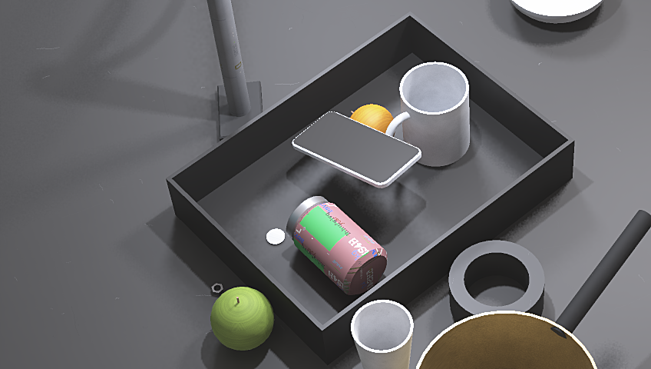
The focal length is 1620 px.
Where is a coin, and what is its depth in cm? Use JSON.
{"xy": [275, 237], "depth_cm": 200.3}
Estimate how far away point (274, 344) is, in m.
1.914
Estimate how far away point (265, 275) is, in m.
1.884
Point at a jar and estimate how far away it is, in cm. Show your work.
Location: (336, 245)
Edges: (295, 208), (376, 281)
Apparent span = √((376 − 295)² + (281 − 208)²) = 109 px
Real span ≈ 13.1 cm
Distance from the camera = focal length × real span ÷ apparent span = 1620 × 13.1 ÷ 109 = 194.7 cm
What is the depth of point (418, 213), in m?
2.010
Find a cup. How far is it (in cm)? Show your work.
Location: (383, 334)
Edges: (352, 334), (411, 334)
Apparent span = 411 − 352 = 59 px
Real span ≈ 6.7 cm
Distance from the camera = focal length × real span ÷ apparent span = 1620 × 6.7 ÷ 59 = 184.0 cm
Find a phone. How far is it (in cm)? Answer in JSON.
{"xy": [357, 149], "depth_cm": 198.1}
